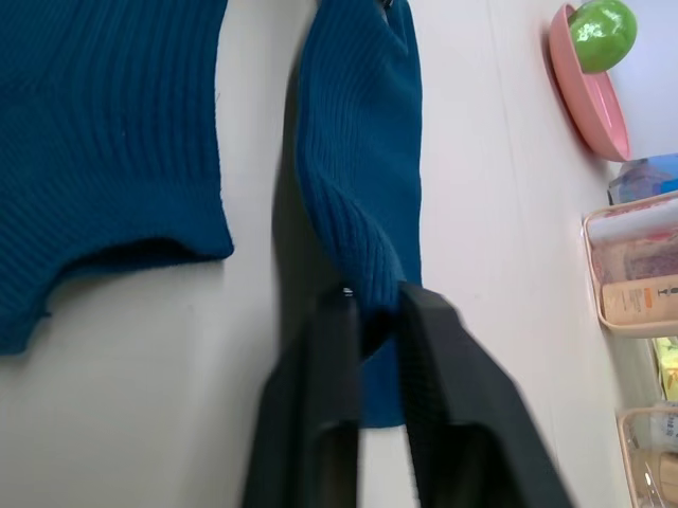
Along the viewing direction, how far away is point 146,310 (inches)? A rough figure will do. About 4in
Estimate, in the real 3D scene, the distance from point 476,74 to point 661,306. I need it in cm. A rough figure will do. About 23cm
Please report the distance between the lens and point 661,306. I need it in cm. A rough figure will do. About 32cm
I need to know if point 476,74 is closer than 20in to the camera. Yep
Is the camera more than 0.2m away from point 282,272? Nope
